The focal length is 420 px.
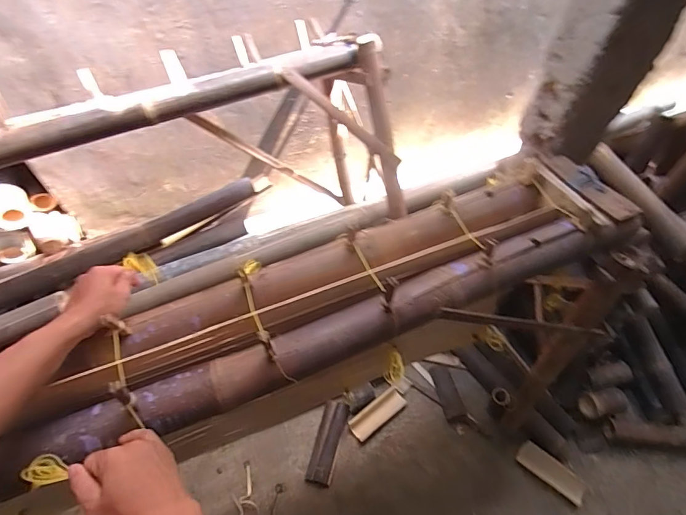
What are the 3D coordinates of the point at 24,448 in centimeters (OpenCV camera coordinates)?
(-40.3, 24.2, 52.8)

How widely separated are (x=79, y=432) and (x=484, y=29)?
164.0cm

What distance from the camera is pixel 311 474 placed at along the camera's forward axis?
1361 millimetres

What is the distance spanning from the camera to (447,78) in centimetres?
156.0

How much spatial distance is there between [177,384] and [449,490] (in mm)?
1094

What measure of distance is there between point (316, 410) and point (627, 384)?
110.5cm

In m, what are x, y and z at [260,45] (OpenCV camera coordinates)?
(-0.244, -0.629, 1.236)

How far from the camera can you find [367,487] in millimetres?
1329

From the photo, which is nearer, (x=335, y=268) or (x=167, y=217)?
(x=335, y=268)

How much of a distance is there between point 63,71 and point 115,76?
116 millimetres

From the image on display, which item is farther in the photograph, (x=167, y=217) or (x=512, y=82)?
(x=512, y=82)

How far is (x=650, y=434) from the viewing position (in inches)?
54.21

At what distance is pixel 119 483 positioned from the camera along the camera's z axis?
0.43m

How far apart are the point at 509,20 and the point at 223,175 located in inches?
45.65

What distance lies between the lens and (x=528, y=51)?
1595mm

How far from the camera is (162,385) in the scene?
570 millimetres

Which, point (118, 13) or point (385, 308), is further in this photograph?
point (118, 13)

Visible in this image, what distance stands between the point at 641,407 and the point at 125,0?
198.3 cm

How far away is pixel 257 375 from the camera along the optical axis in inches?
22.80

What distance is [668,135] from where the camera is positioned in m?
1.41

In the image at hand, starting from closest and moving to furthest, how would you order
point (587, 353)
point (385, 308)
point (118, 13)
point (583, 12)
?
point (385, 308) → point (583, 12) → point (118, 13) → point (587, 353)

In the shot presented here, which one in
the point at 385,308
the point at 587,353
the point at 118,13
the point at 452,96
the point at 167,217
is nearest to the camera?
the point at 385,308

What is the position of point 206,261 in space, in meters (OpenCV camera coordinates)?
(-0.419, 0.012, 1.281)
